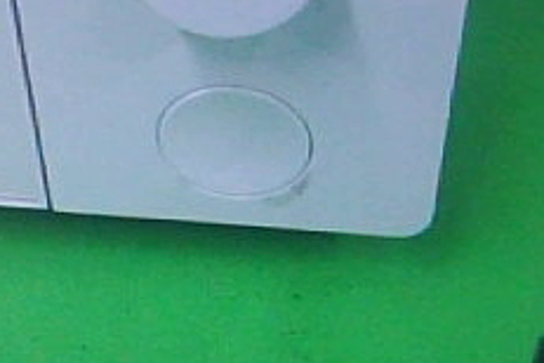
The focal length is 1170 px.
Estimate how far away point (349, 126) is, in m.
0.258
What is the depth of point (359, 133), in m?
0.259
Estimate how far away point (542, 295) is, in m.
0.291
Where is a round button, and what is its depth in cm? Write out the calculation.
Pixel: (239, 142)
Endpoints: (159, 137), (312, 151)
Apparent span = sqrt((312 - 159)^2 + (151 - 137)^2) = 154 px
Real span: about 3.5 cm
Distance from the camera = focal length * real span / apparent span = 1170 * 3.5 / 154 = 26.6 cm
